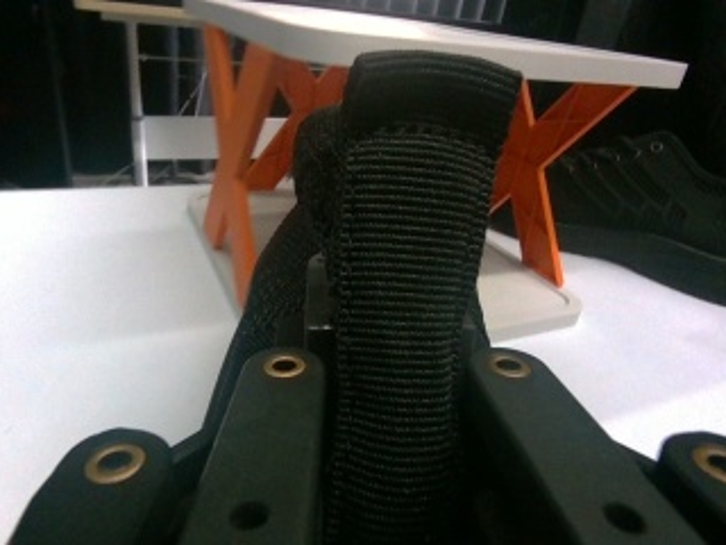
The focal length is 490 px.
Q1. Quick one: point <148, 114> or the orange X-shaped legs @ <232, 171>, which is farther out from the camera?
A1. point <148, 114>

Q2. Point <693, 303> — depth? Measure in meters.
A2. 0.43 m

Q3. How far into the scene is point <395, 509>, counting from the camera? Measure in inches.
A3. 3 in

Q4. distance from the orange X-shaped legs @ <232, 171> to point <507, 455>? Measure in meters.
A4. 0.25 m

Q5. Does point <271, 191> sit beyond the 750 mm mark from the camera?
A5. nope

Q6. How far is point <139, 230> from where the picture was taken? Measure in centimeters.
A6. 39 cm

